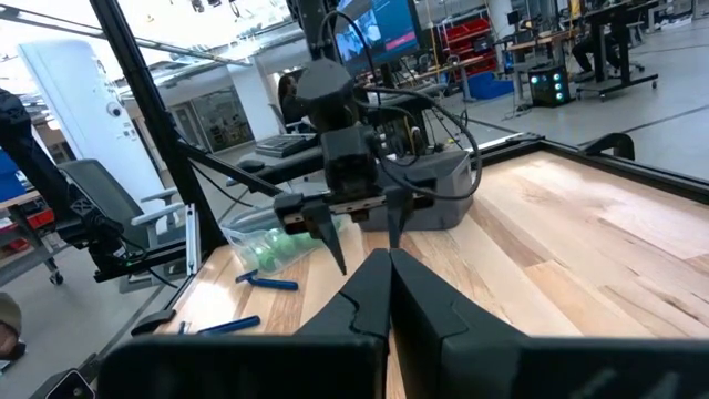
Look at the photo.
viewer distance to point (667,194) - 17.7in.
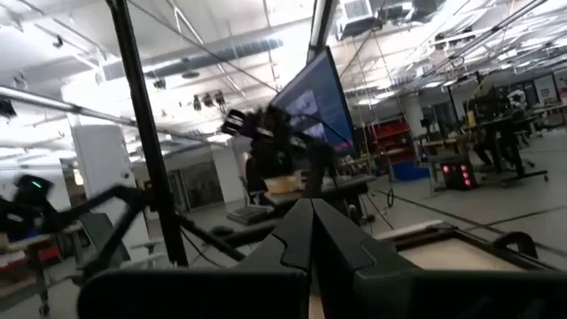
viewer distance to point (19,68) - 130.2in.
